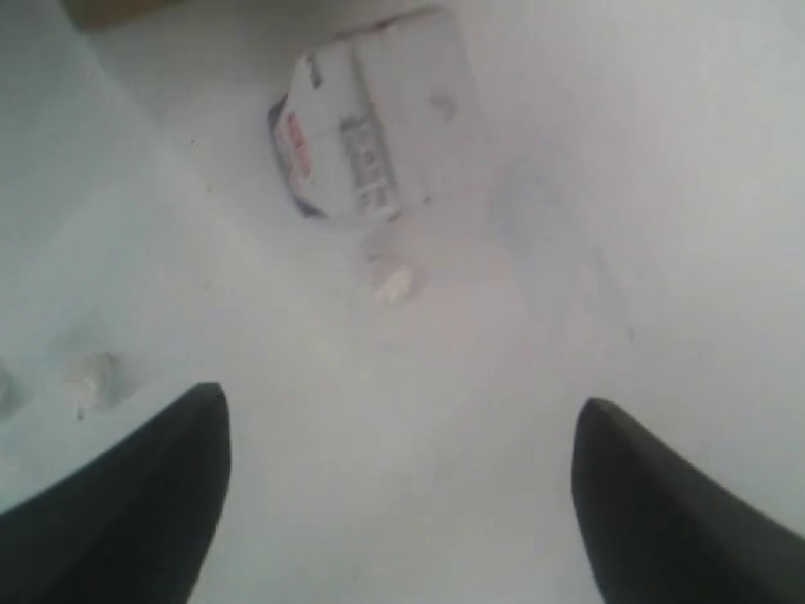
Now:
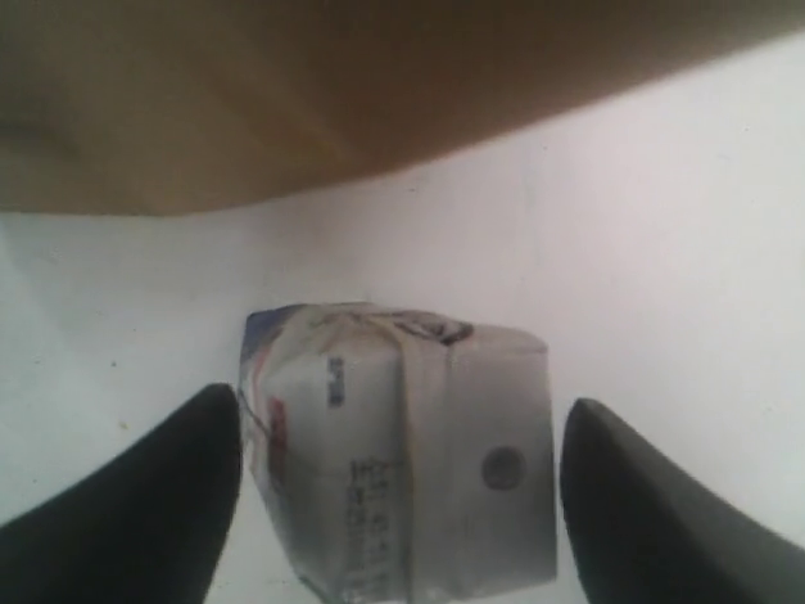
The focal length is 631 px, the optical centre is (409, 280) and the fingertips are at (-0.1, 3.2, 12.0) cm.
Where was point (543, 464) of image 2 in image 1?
[470, 96]
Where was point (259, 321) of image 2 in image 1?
[283, 104]
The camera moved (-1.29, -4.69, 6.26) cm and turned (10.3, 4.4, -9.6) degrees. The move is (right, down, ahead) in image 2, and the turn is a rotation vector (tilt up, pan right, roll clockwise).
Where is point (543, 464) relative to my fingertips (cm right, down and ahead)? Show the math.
Same point in image 1: (470, 96)
Lens distortion: small
Corrected for the turn = (470, 96) rotated by (-10.3, -4.4, 9.6) degrees = (440, 223)
Shift in y = 223 - 464 = -241 px
Pixels from centre = 223 - 280 = -57 px
Depth = (focal length · move down - pixels from centre · move ahead) / shift = (631 · (-4.69) - (-57) · 6.26) / (-241) = (-2959.39 - (-356.82)) / (-241) = -2602.57 / (-241) = 10.8 cm
Right of the camera = (x - centre x) · depth / focal length = (543 - 409) · 10.8 / 631 = 2.3 cm
Down from the camera = (y - centre y) · depth / focal length = (464 - 280) · 10.8 / 631 = 3.1 cm
Offset = (right, down, depth) - fingertips = (2.3, 3.1, 10.8) - (-0.1, 3.2, 12.0) = (2.4, -0.1, -1.2) cm
Would the fingertips close on that exact spot? maybe
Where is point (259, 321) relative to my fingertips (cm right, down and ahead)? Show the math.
Same point in image 1: (283, 104)
Lens distortion: small
Corrected for the turn = (283, 104) rotated by (-10.3, -4.4, 9.6) degrees = (259, 197)
Shift in y = 197 - 321 = -124 px
Pixels from centre = 197 - 280 = -83 px
Depth = (focal length · move down - pixels from centre · move ahead) / shift = (631 · (-4.69) - (-83) · 6.26) / (-124) = (-2959.39 - (-519.58)) / (-124) = -2439.81 / (-124) = 19.7 cm
Right of the camera = (x - centre x) · depth / focal length = (259 - 409) · 19.7 / 631 = -4.7 cm
Down from the camera = (y - centre y) · depth / focal length = (321 - 280) · 19.7 / 631 = 1.3 cm
Offset = (right, down, depth) - fingertips = (-4.7, 1.3, 19.7) - (-0.1, 3.2, 12.0) = (-4.6, -1.9, 7.7) cm
Would the fingertips close on that exact spot? no
